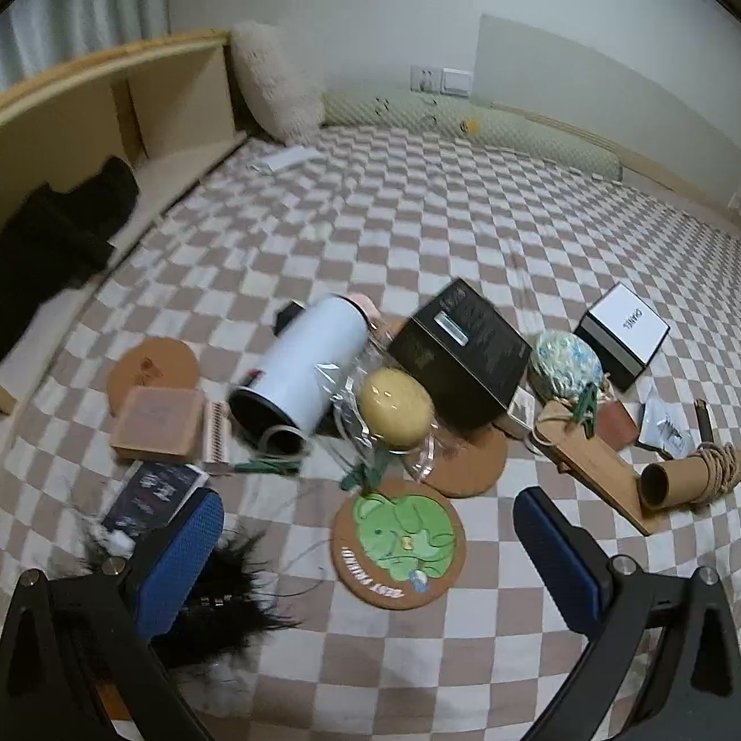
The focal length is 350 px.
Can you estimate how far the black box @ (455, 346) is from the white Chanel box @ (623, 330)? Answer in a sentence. The distance separating the white Chanel box @ (623, 330) and the black box @ (455, 346) is roughly 9.0 in.
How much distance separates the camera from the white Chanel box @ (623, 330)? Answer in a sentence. Seen from the camera, the white Chanel box @ (623, 330) lies at a depth of 12.0 in.
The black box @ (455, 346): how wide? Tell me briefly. The estimated width of the black box @ (455, 346) is 3.8 in.
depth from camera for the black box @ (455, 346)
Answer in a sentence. The picture puts the black box @ (455, 346) at a depth of 9.9 in.
